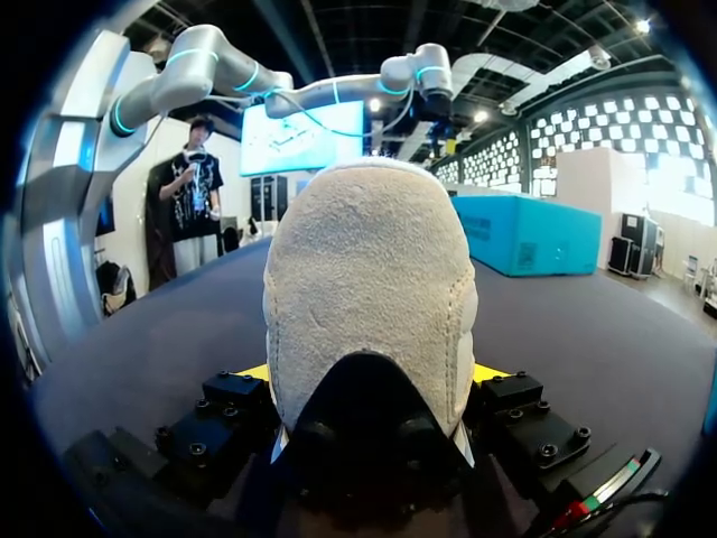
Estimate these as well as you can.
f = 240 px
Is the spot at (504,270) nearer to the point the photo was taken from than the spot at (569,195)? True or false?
true
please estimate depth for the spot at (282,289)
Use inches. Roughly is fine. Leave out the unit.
3
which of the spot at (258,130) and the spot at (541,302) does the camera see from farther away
spot at (258,130)
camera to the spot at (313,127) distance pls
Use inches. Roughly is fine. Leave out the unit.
61
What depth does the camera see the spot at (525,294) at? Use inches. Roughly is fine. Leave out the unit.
11
